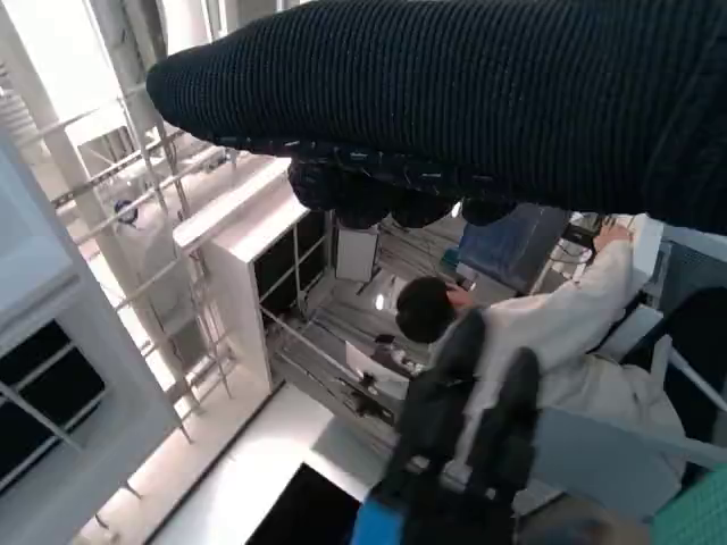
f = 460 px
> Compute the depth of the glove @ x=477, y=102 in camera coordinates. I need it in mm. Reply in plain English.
The depth of the glove @ x=477, y=102 is 61 mm.
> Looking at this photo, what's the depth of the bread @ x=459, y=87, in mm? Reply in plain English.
I can't see the bread here.
